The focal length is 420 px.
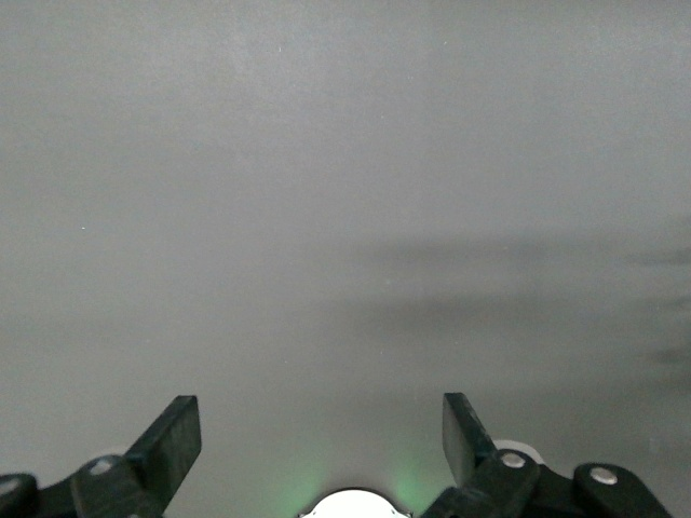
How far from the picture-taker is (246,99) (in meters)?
0.49

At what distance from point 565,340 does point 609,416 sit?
5.89 inches

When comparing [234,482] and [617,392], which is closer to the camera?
[617,392]

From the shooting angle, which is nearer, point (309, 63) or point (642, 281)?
point (309, 63)

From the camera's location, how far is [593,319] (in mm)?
569

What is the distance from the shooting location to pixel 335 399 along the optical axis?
1.994 ft

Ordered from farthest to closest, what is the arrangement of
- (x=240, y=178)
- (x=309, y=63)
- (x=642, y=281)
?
(x=642, y=281) > (x=240, y=178) > (x=309, y=63)

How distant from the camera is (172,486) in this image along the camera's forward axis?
5.09 inches

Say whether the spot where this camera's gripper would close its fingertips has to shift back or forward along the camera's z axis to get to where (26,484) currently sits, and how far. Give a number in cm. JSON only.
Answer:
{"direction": "back", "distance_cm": 6.6}

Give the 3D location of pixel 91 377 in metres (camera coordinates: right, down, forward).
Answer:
(-0.372, 0.164, 0.599)

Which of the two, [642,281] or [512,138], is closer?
[512,138]

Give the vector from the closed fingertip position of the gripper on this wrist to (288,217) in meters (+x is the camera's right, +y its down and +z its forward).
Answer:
(-0.066, -0.121, 0.367)

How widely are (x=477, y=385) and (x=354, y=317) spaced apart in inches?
8.12

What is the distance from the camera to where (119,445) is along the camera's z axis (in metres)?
0.63

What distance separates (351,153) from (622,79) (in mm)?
326

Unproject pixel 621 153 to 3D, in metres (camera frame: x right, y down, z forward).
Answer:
(0.332, -0.134, 0.506)

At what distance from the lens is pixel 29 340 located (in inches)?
22.95

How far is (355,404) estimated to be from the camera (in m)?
0.61

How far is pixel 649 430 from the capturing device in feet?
2.03

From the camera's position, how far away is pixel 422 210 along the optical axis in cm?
52.8

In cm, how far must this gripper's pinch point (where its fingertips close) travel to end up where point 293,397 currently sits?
46.8

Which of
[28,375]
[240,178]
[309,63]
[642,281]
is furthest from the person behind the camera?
[28,375]

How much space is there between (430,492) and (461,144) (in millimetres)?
529

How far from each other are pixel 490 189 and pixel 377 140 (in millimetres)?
153

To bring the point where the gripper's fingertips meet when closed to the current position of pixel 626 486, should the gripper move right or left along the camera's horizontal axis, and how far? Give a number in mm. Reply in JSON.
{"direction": "right", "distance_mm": 72}

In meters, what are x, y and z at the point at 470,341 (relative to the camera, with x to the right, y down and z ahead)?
(0.168, 0.108, 0.579)

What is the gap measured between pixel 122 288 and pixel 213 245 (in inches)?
5.60
